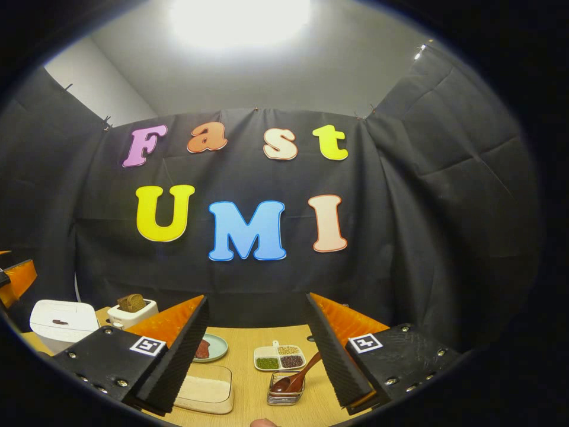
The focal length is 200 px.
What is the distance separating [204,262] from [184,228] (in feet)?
0.663

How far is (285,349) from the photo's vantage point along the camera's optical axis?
0.500m

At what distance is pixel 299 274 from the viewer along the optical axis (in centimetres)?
83.3

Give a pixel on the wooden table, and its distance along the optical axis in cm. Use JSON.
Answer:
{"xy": [253, 344], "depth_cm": 54.2}

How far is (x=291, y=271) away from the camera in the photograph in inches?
32.76

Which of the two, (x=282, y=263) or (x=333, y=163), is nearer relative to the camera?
(x=282, y=263)

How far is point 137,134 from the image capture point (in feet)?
2.746

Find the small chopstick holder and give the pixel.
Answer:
(285, 396)

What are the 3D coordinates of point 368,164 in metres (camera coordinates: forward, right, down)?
(1.023, 0.506, -0.324)

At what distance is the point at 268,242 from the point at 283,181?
349 mm

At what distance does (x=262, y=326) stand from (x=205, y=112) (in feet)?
4.705

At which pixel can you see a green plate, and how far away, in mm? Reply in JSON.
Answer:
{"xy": [213, 347], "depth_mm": 473}

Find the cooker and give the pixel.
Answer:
[63, 322]

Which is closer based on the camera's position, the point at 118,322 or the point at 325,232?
the point at 118,322

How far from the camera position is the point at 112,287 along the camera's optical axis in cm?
60.7

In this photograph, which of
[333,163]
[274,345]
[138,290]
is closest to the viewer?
[274,345]

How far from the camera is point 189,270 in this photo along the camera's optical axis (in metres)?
0.745

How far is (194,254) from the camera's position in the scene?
2.522ft

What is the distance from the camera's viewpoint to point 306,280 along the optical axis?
2.725 ft

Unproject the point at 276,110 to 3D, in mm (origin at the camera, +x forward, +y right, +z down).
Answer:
(1127, -25, -800)

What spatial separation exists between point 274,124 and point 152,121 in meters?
0.818
